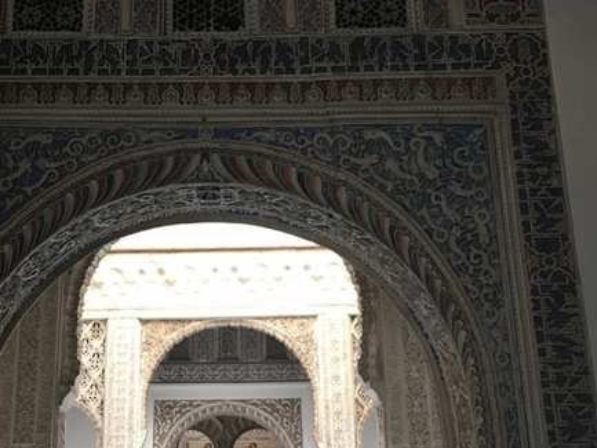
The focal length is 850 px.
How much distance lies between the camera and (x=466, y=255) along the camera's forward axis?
2.86 meters

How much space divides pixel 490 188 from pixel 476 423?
0.79 metres

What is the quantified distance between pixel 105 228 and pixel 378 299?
2047 mm

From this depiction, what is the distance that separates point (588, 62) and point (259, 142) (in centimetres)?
116

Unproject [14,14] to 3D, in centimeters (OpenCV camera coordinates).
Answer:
(-104, -77, 309)

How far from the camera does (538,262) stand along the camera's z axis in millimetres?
2846

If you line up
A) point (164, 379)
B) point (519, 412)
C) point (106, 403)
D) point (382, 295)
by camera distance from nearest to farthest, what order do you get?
point (519, 412), point (382, 295), point (106, 403), point (164, 379)

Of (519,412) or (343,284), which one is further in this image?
(343,284)

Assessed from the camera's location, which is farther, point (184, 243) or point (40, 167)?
point (184, 243)

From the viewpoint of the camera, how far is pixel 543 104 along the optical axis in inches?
119

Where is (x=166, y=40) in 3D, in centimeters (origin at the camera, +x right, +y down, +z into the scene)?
(-48, -66, 306)

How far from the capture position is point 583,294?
110 inches

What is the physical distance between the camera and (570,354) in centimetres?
274

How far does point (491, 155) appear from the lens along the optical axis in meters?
2.99

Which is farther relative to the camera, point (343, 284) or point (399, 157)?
point (343, 284)

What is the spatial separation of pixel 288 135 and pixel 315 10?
504 millimetres

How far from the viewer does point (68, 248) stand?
3.11m

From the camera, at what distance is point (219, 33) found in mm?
3076

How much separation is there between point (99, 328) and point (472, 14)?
488cm

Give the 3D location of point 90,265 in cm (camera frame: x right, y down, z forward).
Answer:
(-117, 23, 470)

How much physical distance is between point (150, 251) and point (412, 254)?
473 cm

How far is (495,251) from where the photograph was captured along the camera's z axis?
9.41ft

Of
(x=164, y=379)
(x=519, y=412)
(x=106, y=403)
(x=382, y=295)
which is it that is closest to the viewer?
(x=519, y=412)
